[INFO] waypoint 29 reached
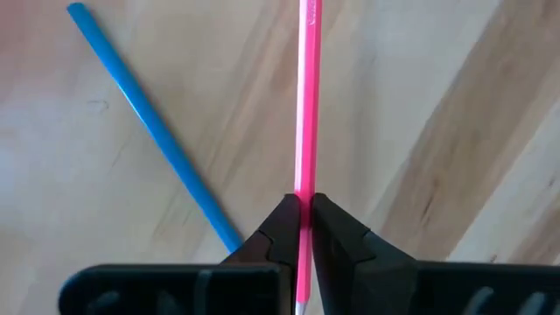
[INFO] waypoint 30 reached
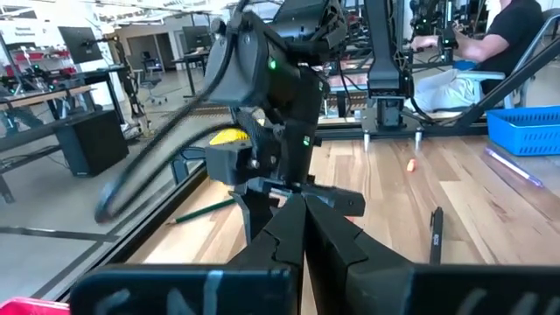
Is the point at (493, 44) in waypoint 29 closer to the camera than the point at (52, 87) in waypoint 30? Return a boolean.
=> true
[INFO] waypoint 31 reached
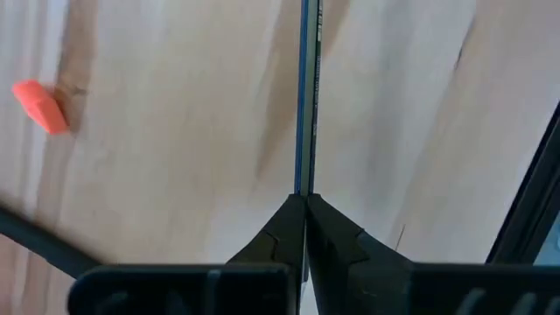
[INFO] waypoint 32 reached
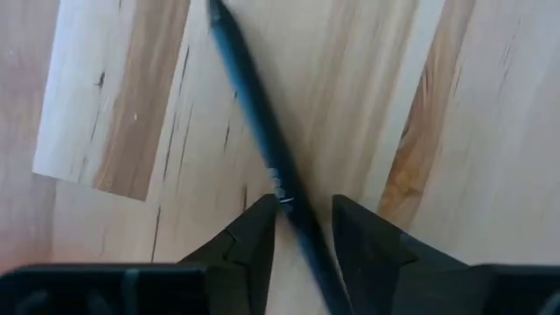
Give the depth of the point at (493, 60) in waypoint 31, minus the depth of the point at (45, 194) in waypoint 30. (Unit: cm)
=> -247.8cm
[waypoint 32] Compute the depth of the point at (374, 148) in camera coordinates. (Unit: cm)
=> about 10.7cm
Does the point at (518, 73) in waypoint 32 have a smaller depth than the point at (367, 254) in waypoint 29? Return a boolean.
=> false
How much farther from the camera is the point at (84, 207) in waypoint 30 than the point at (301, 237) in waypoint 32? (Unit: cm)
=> 218.7cm
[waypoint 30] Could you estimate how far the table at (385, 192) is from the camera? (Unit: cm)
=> about 43.2cm
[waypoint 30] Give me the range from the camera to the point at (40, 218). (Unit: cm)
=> about 220.5cm
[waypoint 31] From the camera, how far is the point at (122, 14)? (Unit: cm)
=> about 13.2cm
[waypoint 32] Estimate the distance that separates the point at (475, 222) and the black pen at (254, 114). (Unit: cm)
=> about 9.8cm
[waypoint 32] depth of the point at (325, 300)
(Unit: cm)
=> about 11.6cm
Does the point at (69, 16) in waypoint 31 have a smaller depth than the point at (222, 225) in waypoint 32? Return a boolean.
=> false
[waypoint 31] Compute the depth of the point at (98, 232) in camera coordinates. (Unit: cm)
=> about 15.1cm
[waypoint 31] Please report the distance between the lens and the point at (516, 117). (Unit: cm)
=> about 13.5cm
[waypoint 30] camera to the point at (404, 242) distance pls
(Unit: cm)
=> about 32.8cm
